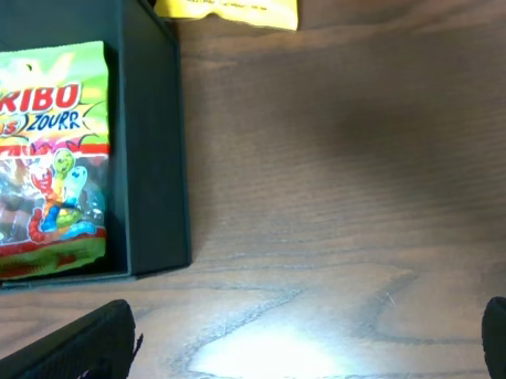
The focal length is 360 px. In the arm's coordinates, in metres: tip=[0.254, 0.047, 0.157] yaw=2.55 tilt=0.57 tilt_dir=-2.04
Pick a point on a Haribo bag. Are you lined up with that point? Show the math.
Haribo bag: pixel (30, 94)
Spot straight below the gripper: (321, 277)
Gap right in the picture ≈ -0.224 m
Gap up in the picture ≈ 0.136 m
Picture right, in the arm's axes = (cos(yaw), sin(yaw)) = (cos(2.55), sin(2.55)) = (-0.830, 0.558)
Picture up, in the arm's axes = (-sin(yaw), cos(yaw)) = (-0.558, -0.830)
Move = gap right · picture right + gap up · picture up = -0.224 · (-0.830, 0.558) + 0.136 · (-0.558, -0.830) = (0.110, -0.238) m
Goal = tip + move = (0.254, 0.047) + (0.110, -0.238) = (0.364, -0.191) m
Length of the move = √(0.110² + (-0.238)²) = 0.262 m
Lined up (within 0.02 m)? 0.262 ≥ 0.02, so no
